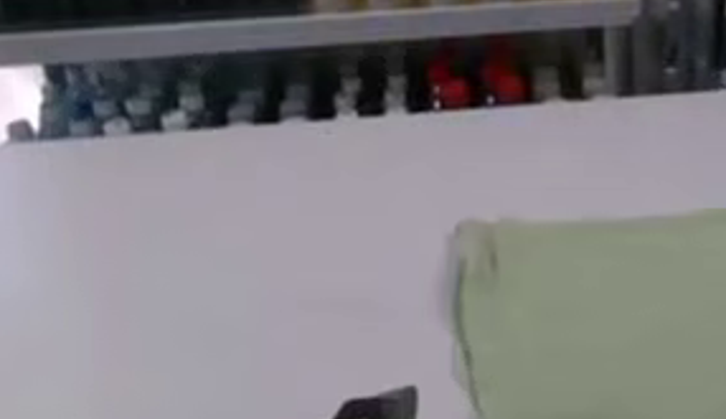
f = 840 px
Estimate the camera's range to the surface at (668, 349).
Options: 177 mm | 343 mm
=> 343 mm
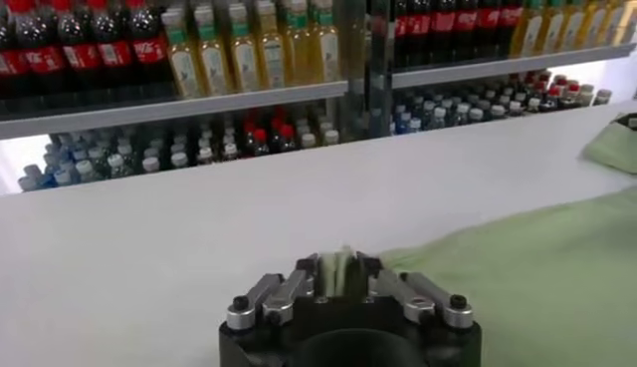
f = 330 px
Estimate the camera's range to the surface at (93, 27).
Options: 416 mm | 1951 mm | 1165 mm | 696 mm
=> 696 mm
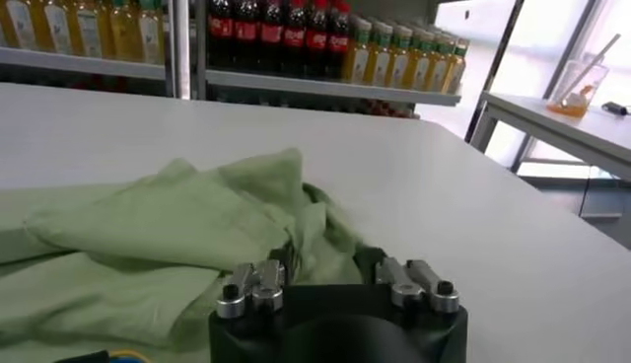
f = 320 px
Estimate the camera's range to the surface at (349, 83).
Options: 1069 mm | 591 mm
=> 1069 mm
